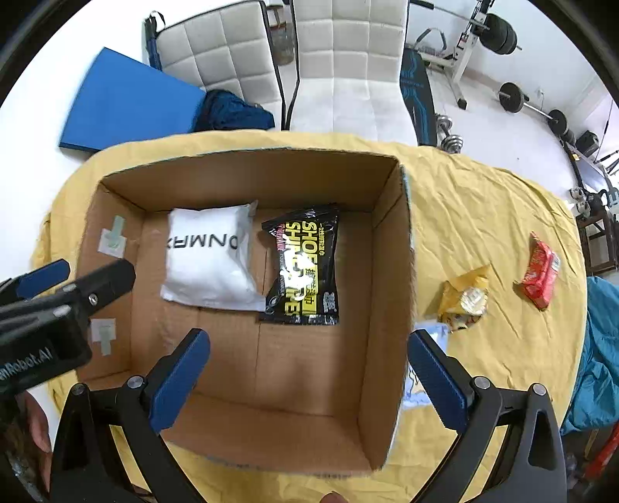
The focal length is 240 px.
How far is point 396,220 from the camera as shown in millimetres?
178

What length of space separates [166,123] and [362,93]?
677mm

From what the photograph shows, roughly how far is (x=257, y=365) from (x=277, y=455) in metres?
0.112

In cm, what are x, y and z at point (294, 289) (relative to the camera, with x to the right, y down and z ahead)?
(-1.1, 2.6, 23.3)

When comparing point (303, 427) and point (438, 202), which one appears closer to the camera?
point (303, 427)

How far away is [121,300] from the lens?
0.823ft

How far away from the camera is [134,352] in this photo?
0.258 meters

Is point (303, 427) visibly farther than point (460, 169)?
No

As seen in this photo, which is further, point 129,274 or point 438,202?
point 438,202

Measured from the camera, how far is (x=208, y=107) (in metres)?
0.605

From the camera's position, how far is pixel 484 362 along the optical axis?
22.9 centimetres

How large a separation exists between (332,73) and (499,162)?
122.3 cm

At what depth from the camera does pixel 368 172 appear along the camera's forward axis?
0.191m

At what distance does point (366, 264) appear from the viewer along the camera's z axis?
25.7 centimetres

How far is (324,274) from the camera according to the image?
0.786 feet

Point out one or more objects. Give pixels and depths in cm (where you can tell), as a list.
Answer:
- open cardboard box (391, 271): 18.9 cm
- pale blue packet (440, 332): 22.4 cm
- yellow snack packet (464, 300): 21.2 cm
- red packet (540, 271)

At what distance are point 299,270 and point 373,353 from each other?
111 millimetres

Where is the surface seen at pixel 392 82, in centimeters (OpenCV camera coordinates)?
(33.8, -71.2, 69.6)
